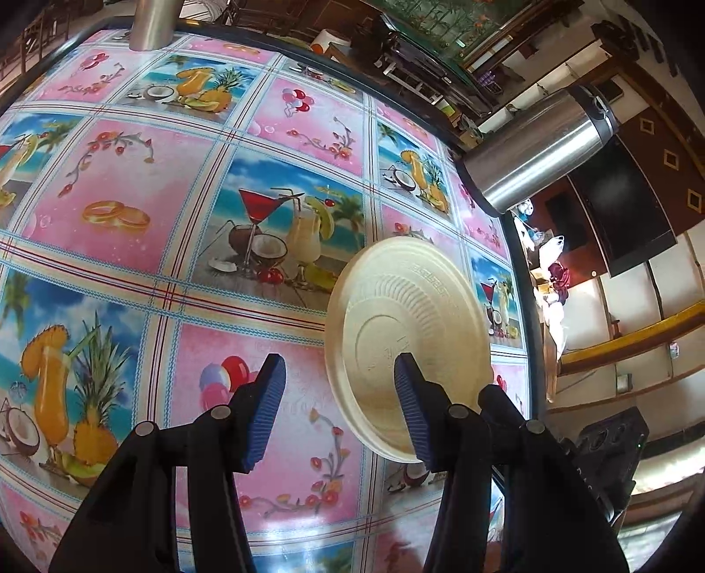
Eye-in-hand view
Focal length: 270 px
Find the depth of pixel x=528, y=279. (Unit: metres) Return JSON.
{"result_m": 0.417}

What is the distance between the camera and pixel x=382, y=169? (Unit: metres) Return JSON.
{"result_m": 0.279}

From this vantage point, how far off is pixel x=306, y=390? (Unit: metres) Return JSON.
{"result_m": 0.158}

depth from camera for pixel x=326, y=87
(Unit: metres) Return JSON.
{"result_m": 0.288}

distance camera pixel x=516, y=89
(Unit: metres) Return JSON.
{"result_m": 1.953}

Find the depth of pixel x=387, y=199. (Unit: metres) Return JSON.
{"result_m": 0.266}

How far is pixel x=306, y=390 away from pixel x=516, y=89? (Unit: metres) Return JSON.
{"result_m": 3.583}

